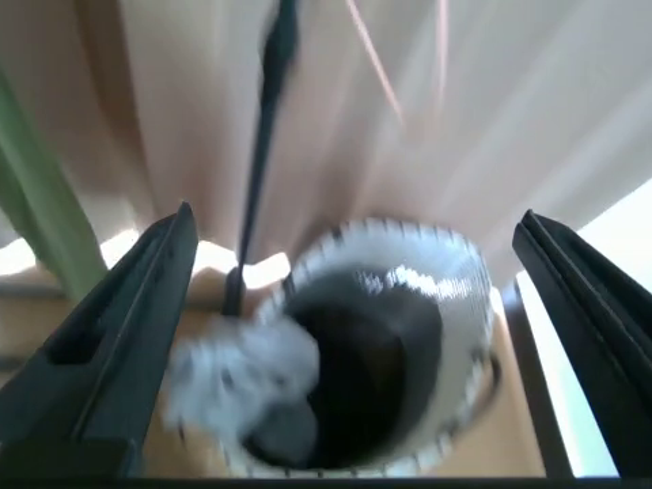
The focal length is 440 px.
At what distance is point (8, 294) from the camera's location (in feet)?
3.151

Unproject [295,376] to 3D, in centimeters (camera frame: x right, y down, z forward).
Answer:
(-4.4, 19.3, 64.3)

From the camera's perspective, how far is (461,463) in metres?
1.119

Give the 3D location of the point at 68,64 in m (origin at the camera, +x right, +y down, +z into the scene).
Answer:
(-0.372, -0.260, 0.632)

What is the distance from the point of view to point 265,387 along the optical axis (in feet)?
1.921

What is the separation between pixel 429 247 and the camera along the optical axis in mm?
906

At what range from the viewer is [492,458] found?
115.1cm

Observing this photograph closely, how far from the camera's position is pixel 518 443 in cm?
119.7

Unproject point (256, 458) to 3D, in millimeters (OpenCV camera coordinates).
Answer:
(-91, 280, 575)

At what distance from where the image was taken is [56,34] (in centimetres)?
59.3

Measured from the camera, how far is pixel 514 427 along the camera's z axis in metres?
1.215

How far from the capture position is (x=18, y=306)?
956 millimetres
